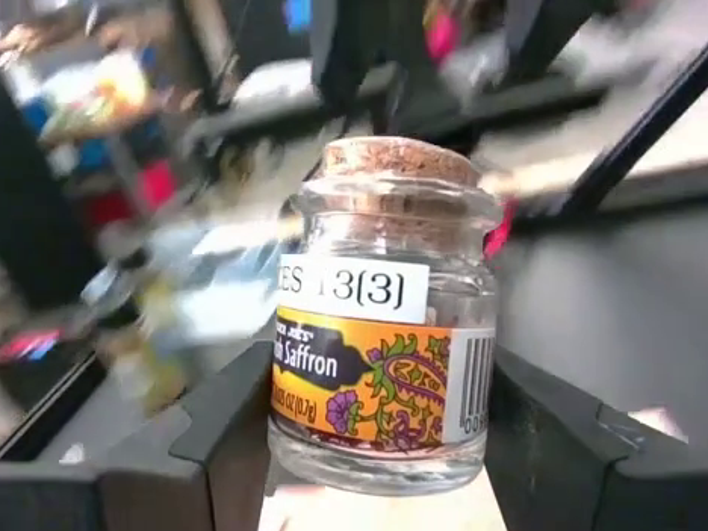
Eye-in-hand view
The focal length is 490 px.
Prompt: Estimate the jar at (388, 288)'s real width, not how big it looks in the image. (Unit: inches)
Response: approximately 1.5 in

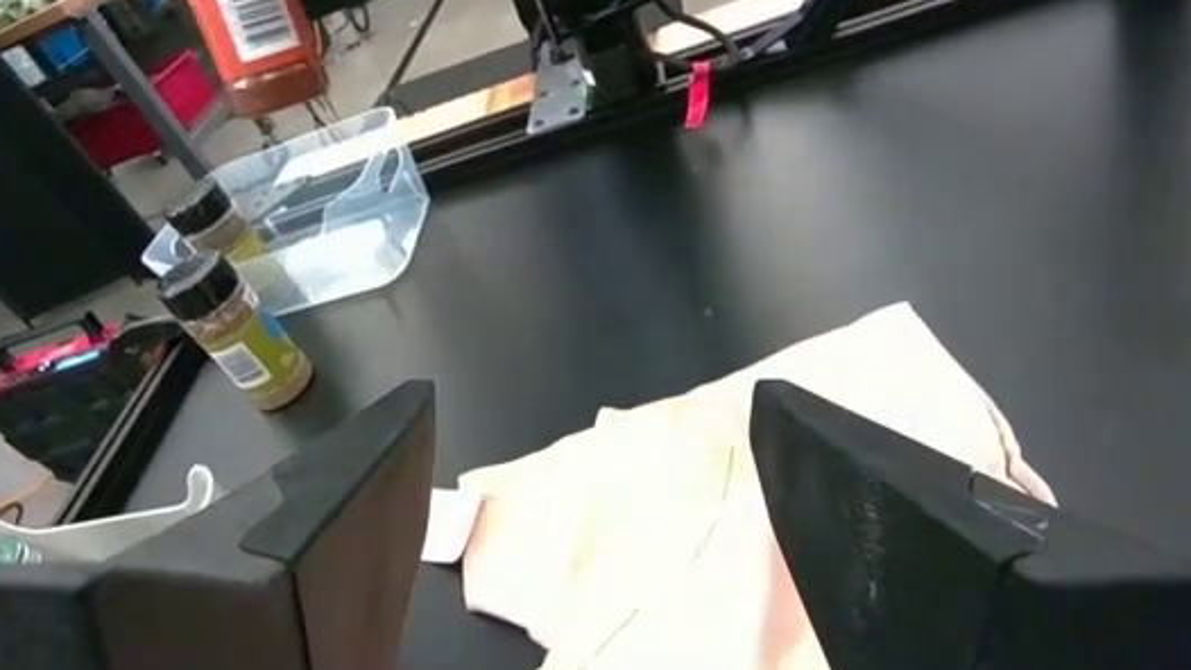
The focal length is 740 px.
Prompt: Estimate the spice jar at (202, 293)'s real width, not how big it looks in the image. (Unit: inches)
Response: approximately 1.5 in

